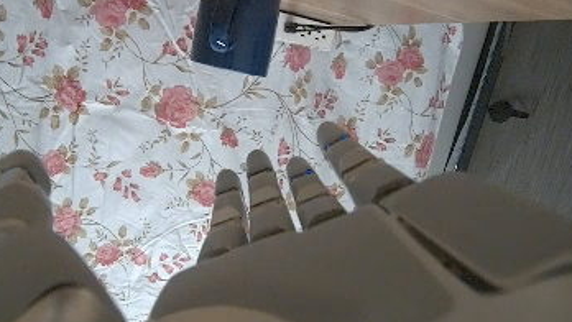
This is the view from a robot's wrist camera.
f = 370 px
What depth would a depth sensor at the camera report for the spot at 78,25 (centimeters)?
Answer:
From the lens, the spot at 78,25 is about 58.1cm away.
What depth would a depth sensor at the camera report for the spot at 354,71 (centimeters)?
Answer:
From the lens, the spot at 354,71 is about 81.6cm away.
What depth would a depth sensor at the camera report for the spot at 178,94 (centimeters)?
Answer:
From the lens, the spot at 178,94 is about 68.4cm away.
